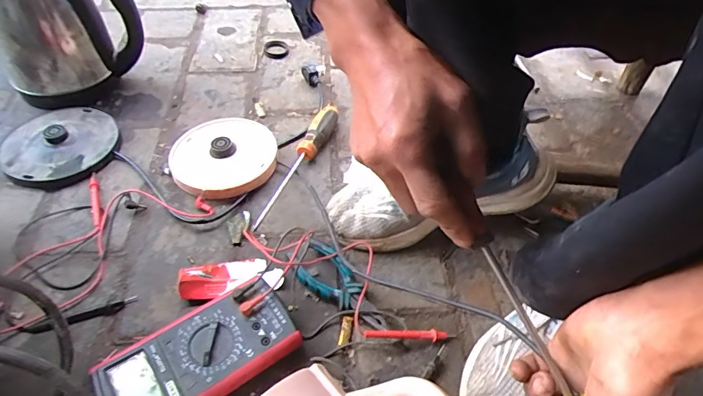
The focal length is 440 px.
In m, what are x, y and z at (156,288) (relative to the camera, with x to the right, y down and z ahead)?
(-0.222, 0.103, 0.497)

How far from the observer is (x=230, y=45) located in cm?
82.4

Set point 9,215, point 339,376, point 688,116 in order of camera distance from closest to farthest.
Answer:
point 688,116 < point 339,376 < point 9,215

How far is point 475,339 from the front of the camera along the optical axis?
46.8 centimetres

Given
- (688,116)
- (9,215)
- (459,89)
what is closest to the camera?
(688,116)

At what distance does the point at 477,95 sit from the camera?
0.960 feet

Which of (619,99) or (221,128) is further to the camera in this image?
(619,99)

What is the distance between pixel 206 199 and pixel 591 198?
0.528 m

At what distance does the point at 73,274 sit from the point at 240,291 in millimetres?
217

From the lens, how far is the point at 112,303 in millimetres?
487

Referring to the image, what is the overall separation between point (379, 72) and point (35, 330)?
0.458 meters

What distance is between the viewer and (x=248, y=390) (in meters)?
0.426

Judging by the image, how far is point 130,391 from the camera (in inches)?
15.37

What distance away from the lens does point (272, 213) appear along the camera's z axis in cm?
55.8

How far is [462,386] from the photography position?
1.382 ft

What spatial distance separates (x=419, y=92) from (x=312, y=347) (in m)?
0.297

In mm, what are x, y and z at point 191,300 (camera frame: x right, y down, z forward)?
(-176, 113, 481)

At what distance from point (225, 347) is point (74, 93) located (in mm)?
573

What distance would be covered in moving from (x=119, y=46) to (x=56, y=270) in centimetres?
40.6

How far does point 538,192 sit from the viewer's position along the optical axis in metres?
0.491

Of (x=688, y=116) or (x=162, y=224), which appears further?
(x=162, y=224)

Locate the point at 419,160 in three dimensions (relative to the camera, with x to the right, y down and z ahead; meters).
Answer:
(0.044, -0.024, 0.277)

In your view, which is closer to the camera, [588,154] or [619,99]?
[588,154]
